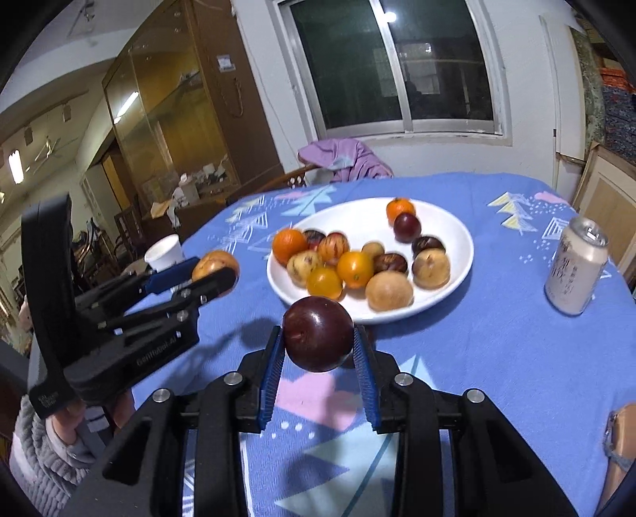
the point at <291, 266> depth from viewpoint: 28 centimeters
the point at <361, 451> distance from viewpoint: 14 centimeters
the point at <518, 352> depth (from camera): 16 centimeters
